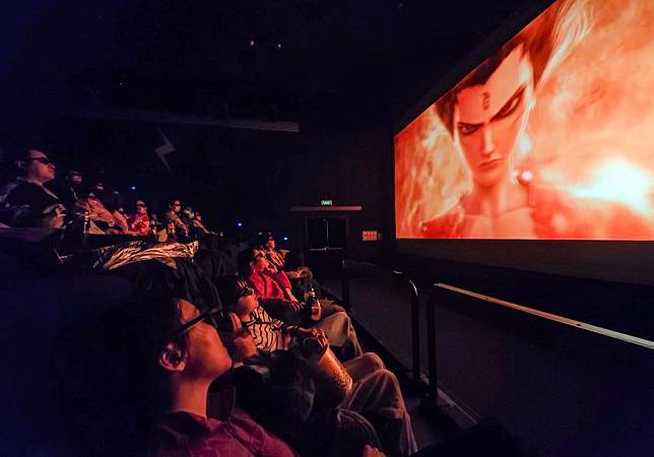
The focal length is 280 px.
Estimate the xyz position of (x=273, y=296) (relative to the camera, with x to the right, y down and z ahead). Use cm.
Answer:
(-45, 58, 235)

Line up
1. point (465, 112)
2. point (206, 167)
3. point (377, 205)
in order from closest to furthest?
point (465, 112), point (206, 167), point (377, 205)

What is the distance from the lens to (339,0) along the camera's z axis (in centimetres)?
297

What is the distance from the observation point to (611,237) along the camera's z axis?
6.82ft

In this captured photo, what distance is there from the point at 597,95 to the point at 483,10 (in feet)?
5.83

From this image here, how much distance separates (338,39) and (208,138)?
2.92m

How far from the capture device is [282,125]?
5086mm

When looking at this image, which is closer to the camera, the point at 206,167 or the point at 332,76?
the point at 332,76

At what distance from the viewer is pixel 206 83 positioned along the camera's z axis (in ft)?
13.4

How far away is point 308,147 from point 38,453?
595 centimetres

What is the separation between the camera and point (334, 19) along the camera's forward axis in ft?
10.6

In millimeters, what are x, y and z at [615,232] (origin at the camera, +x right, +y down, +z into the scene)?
(2153, 26, 2051)

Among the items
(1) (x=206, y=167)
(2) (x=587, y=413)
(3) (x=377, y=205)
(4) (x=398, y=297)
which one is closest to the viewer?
(2) (x=587, y=413)

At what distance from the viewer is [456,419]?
1.41 meters

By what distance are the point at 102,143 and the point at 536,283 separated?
6008 mm

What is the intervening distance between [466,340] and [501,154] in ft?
6.45

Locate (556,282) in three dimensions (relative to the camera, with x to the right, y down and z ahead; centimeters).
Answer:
(213, 51, 256)

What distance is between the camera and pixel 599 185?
82.4 inches

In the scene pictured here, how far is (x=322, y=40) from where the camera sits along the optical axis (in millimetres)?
3568

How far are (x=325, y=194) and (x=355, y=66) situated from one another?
8.80ft

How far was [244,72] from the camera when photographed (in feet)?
13.2

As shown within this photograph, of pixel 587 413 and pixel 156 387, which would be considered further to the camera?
pixel 587 413

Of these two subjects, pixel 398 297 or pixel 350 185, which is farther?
pixel 350 185
